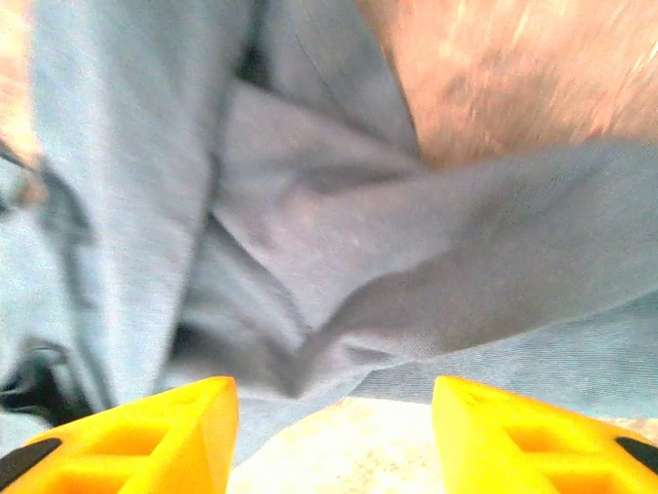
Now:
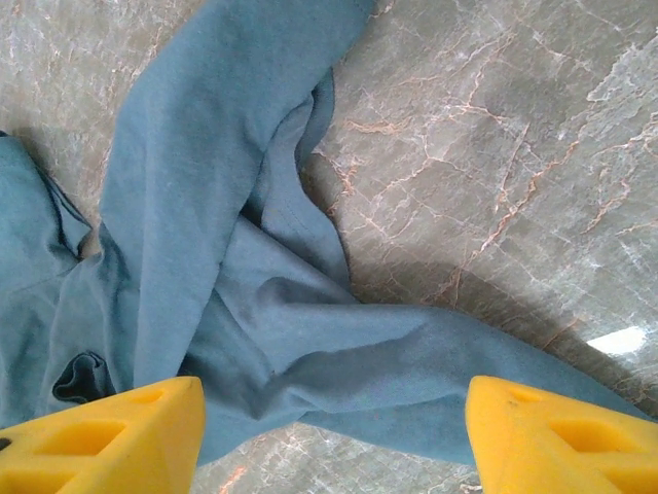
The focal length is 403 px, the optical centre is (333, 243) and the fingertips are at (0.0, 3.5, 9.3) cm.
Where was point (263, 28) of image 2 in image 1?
out of view
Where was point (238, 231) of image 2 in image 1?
[234, 99]
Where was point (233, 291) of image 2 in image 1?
[238, 208]
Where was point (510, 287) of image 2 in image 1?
out of view
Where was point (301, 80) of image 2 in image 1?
out of view
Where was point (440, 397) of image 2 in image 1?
[633, 302]
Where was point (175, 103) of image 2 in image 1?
out of view
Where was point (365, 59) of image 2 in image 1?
out of view
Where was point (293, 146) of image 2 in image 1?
out of view
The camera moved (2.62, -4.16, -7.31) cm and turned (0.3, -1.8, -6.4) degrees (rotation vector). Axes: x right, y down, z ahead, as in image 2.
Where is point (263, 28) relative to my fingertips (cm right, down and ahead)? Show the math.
Same point in image 1: out of view, so can't triangulate
Depth by eye ≈ 15.9 cm
Right of the camera = (x - centre x) × depth / focal length = (263 - 333) × 15.9 / 403 = -2.8 cm
Down from the camera = (y - centre y) × depth / focal length = (28 - 243) × 15.9 / 403 = -8.5 cm
From the fingertips = (right, down, depth) - fingertips = (-2.8, -8.5, 15.9) - (0.0, 3.5, 9.3) = (-2.8, -12.0, 6.6) cm
Would closing now pinch that exact spot? no
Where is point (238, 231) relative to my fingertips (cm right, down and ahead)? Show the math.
Same point in image 1: (234, 99)
Lens distortion: small
Corrected for the turn = (234, 99) rotated by (-0.3, 1.8, 6.4) degrees = (264, 93)
Disparity in y = 93 - 231 = -138 px
Pixels from centre = 93 - 243 = -150 px
Depth = (focal length × move down - pixels from centre × move ahead) / disparity = (403 × (-4.16) - (-150) × (-7.31)) / (-138) = (-1676.48 - 1096.5) / (-138) = -2772.98 / (-138) = 20.1 cm
Right of the camera = (x - centre x) × depth / focal length = (238 - 333) × 20.1 / 403 = -4.7 cm
Down from the camera = (y - centre y) × depth / focal length = (231 - 243) × 20.1 / 403 = -0.6 cm
From the fingertips = (right, down, depth) - fingertips = (-4.7, -0.6, 20.1) - (0.0, 3.5, 9.3) = (-4.7, -4.1, 10.8) cm
Would closing now pinch that exact spot? no
